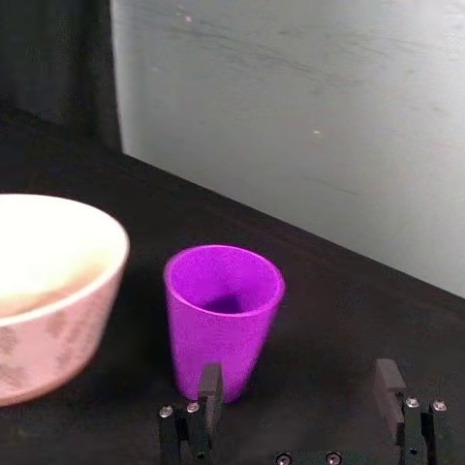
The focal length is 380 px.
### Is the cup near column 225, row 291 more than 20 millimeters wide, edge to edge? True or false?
true

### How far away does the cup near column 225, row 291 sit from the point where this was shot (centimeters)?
Depth: 25.1 centimeters.

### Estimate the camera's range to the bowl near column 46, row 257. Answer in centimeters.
About 27.2 centimeters.

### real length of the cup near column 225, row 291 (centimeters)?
close to 9.9 centimeters

